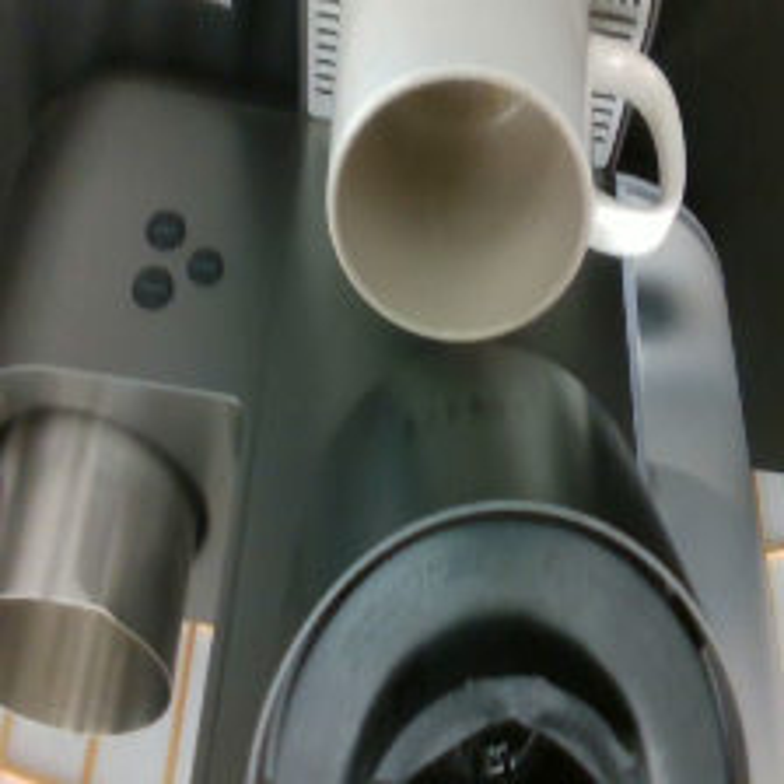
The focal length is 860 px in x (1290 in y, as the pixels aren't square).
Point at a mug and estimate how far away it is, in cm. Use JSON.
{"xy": [463, 201], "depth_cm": 37.0}
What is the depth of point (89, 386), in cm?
33.9
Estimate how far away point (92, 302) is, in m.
0.35
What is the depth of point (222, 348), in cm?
34.5
